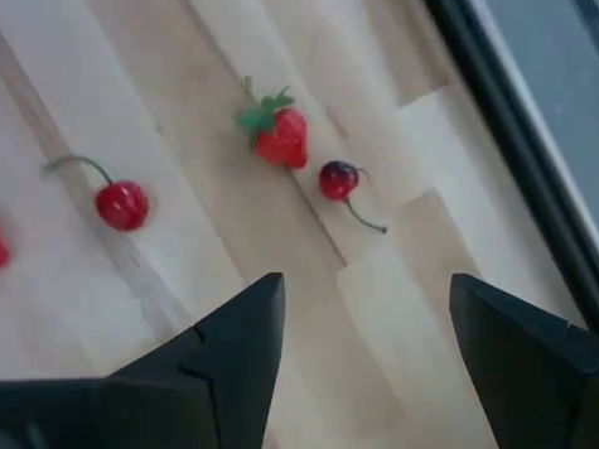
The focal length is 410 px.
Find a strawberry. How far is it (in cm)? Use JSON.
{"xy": [275, 125], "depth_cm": 21.3}
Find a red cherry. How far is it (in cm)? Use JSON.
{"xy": [121, 202], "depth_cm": 20.3}
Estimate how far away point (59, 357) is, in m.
0.211
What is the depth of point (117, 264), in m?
0.220
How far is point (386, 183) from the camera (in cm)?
25.6
